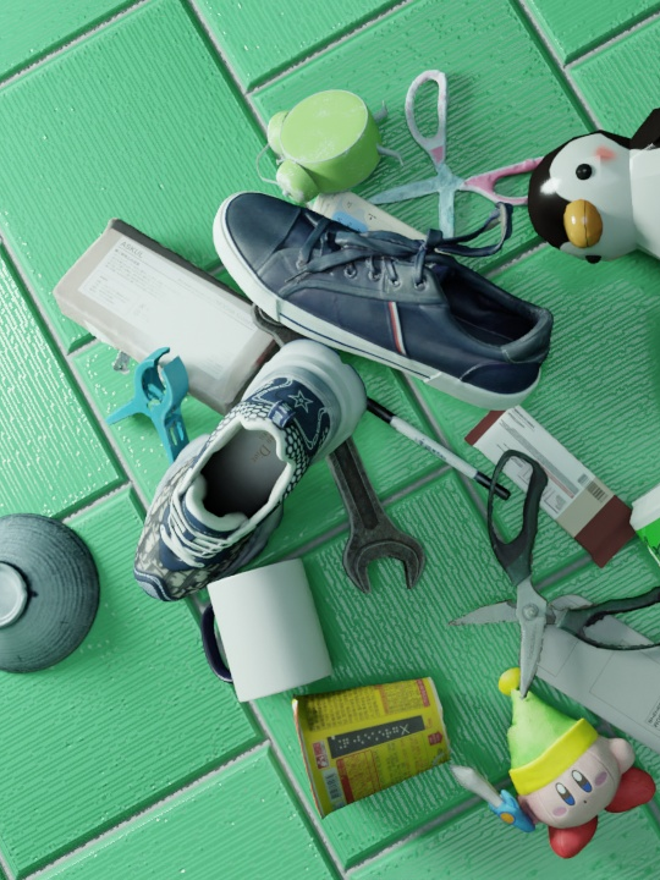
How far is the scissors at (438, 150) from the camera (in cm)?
96.5
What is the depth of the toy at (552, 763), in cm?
89.3
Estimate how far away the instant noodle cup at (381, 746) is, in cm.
89.3
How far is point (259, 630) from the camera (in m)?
0.877
